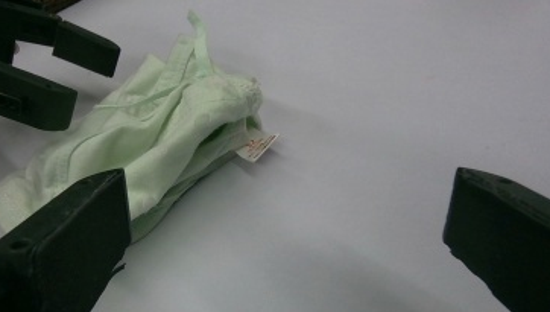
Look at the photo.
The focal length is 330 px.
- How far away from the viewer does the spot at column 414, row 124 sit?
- 18.0cm from the camera.
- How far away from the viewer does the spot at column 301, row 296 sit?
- 13.0cm from the camera.
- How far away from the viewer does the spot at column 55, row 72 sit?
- 27.6cm from the camera.
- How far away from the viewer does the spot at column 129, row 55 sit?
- 27.5cm from the camera.
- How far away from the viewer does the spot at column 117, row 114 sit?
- 16.6cm from the camera.
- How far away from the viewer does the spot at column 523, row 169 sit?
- 15.3cm from the camera.
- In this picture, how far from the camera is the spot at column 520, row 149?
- 16.0cm.
